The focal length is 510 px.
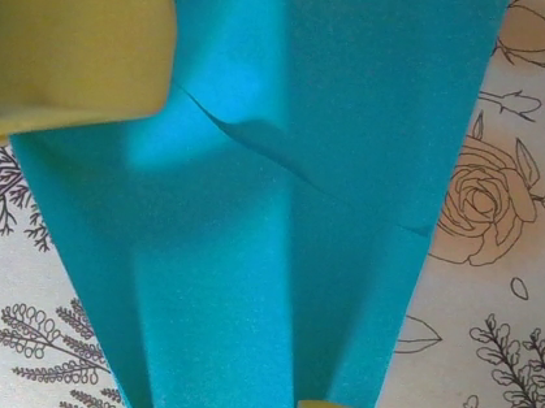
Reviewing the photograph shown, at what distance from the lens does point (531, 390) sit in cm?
9.9

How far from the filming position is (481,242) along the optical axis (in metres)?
0.104

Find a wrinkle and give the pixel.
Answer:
[241, 130]

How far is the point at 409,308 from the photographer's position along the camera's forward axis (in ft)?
0.333

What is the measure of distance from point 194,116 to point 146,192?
18 millimetres

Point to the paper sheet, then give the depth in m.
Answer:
[332, 79], 0.103 m

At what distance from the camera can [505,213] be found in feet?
0.344

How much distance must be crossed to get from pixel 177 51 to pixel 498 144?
0.221ft

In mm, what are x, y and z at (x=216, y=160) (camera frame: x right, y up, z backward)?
(-11, 8, -99)

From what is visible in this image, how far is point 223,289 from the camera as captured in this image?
0.095 metres

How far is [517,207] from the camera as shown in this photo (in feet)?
0.345

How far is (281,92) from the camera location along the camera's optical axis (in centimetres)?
10.2

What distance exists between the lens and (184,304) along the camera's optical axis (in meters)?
0.095

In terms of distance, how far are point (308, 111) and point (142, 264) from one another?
0.044m

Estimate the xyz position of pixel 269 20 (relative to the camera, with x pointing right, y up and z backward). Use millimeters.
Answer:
(-1, 36, -103)
